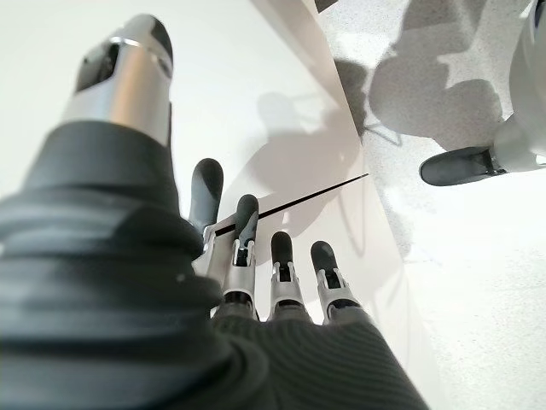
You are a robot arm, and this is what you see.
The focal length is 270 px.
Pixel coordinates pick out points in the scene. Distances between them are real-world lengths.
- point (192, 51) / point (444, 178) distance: 21.6 inches.
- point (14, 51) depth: 3.8 inches.
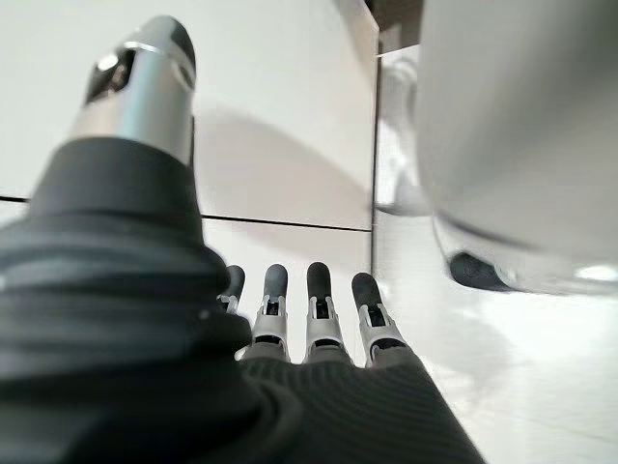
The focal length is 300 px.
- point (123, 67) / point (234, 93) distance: 9.5 inches.
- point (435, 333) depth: 22.6 inches.
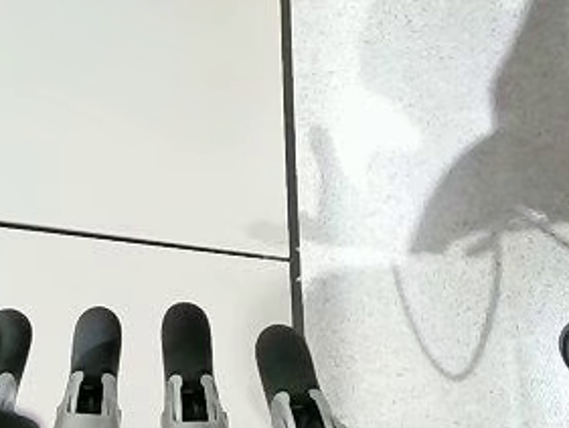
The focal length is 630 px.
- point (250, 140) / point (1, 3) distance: 10.8 inches.
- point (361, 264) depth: 24.8 inches.
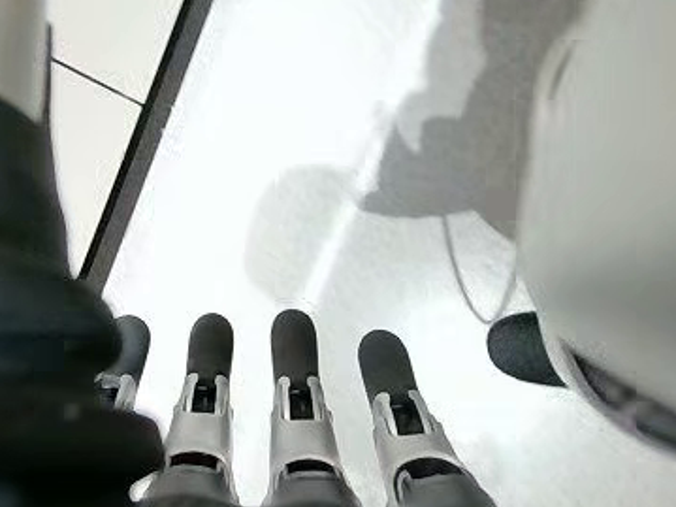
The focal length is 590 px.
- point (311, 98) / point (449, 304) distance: 10.2 inches.
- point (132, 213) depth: 26.4 inches.
